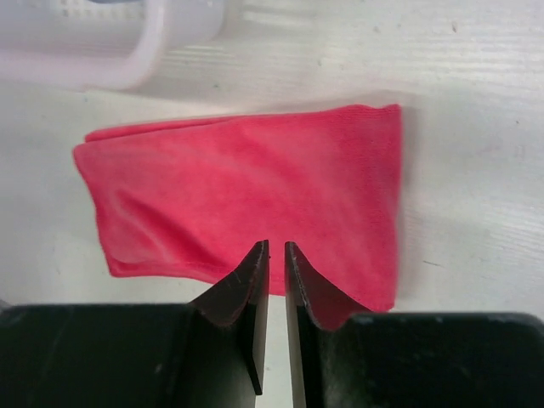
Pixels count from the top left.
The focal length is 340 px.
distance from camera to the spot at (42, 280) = 48 cm.
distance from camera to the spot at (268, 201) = 26 cm.
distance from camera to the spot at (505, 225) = 21 cm.
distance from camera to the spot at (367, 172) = 22 cm.
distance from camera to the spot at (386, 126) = 20 cm.
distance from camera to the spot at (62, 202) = 40 cm.
